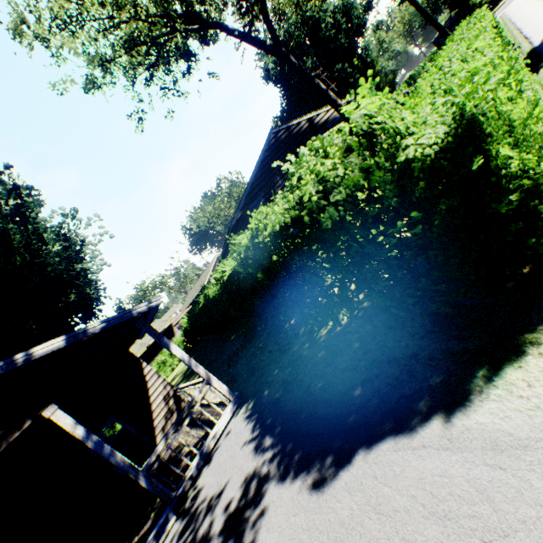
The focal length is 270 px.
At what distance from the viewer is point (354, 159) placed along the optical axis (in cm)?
315

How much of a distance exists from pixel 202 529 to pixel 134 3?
61.6 ft

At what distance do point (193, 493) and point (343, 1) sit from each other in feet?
284

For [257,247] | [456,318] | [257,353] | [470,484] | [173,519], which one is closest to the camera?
[470,484]

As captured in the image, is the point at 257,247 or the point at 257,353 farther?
the point at 257,353

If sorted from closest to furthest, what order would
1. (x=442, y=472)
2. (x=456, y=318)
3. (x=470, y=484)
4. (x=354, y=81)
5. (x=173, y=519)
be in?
(x=470, y=484)
(x=442, y=472)
(x=456, y=318)
(x=173, y=519)
(x=354, y=81)

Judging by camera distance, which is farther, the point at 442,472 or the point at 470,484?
the point at 442,472

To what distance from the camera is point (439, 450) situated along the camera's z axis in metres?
2.63

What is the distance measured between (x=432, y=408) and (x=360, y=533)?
56.4 inches

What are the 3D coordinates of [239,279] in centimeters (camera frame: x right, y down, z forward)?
(-95, 24, 812)

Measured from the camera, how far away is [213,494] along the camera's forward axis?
535 cm

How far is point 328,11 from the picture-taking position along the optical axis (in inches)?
2169

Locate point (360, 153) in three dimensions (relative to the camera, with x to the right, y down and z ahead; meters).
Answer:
(0.99, -1.31, 3.03)

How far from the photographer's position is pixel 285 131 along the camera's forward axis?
17.9 meters

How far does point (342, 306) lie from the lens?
4.88m

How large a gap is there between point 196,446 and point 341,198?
7.88 meters

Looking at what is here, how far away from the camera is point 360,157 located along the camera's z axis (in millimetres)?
3158

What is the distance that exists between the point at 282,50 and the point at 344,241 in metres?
16.0

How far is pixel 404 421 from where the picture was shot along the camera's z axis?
3162 mm

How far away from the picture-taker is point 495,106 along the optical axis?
289 centimetres

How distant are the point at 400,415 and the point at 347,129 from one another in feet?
11.0

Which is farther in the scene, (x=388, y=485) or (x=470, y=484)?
(x=388, y=485)

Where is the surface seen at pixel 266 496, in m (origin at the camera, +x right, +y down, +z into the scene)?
(-0.07, 3.39, 4.09)
